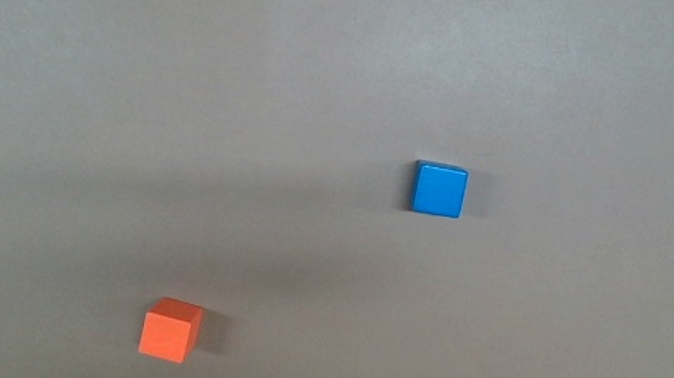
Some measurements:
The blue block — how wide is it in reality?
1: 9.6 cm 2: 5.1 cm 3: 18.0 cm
2
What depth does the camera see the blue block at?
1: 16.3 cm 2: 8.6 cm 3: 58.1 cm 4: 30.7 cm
3
